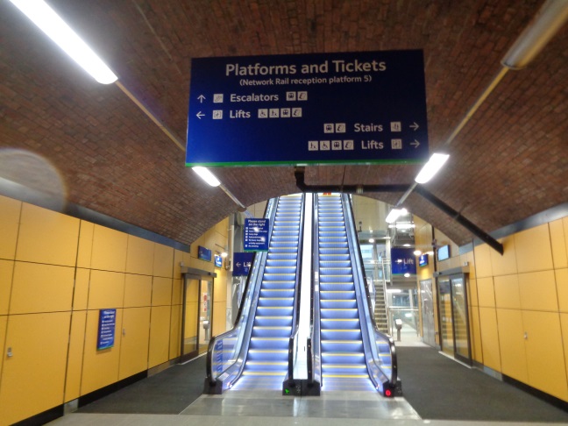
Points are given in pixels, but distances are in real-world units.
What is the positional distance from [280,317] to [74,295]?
480cm

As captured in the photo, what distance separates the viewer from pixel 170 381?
809cm

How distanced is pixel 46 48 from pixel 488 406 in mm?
7329

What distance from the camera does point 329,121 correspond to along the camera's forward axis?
376 cm

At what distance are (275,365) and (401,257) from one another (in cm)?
831

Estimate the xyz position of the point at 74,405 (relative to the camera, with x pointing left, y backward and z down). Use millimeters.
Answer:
(3095, -6113, 2837)

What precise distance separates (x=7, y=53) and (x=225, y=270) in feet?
42.1

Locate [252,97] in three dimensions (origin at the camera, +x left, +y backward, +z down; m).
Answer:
(0.30, -3.87, -1.08)

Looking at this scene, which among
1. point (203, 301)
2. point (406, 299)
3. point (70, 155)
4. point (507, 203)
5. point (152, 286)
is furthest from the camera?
point (406, 299)

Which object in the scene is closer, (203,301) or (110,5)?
(110,5)

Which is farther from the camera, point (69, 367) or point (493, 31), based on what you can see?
point (69, 367)

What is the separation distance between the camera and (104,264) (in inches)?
279

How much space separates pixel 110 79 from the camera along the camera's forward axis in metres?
3.92

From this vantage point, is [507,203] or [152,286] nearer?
[507,203]

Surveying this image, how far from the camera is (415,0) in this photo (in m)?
3.58

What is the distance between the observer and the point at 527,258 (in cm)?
709

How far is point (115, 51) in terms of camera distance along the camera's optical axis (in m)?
4.12

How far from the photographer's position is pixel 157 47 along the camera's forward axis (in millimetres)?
4168

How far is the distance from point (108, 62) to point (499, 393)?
7763mm

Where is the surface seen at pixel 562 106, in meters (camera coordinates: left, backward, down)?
(-2.92, -4.36, -1.12)

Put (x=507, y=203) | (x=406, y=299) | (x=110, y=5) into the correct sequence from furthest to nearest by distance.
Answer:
(x=406, y=299) → (x=507, y=203) → (x=110, y=5)

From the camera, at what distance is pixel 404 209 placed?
37.7ft

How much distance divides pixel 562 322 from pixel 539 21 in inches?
192
